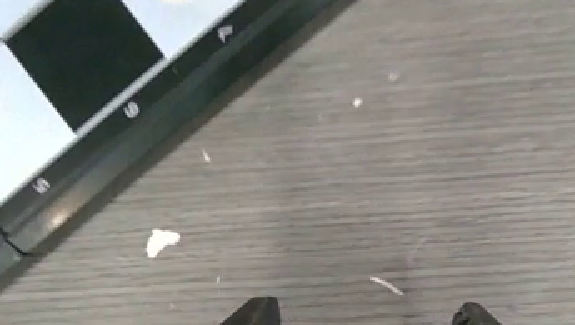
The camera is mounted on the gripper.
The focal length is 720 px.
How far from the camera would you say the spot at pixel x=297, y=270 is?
20.1 centimeters
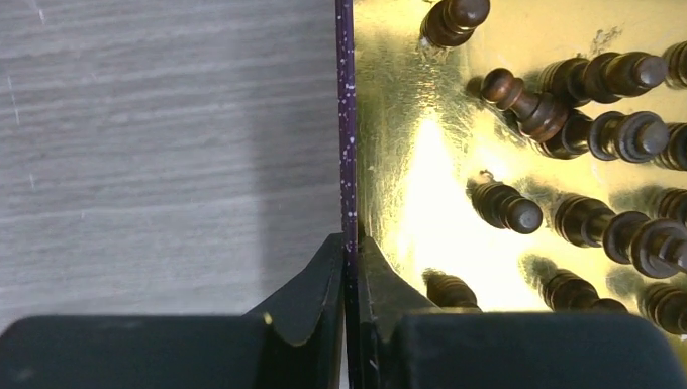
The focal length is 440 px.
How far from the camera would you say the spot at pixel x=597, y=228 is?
14.5 centimeters
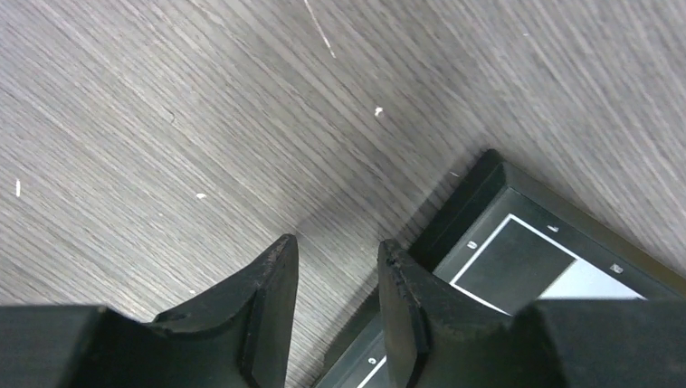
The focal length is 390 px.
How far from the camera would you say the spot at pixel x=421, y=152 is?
14.0 centimeters
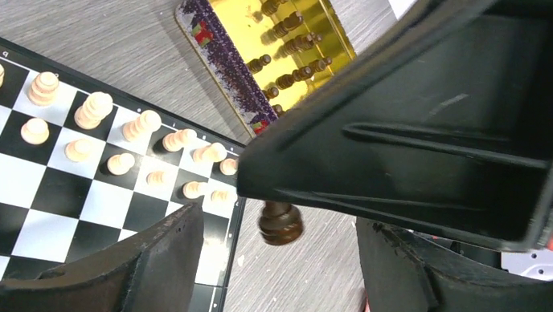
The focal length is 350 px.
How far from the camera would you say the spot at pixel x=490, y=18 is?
8.0 centimeters
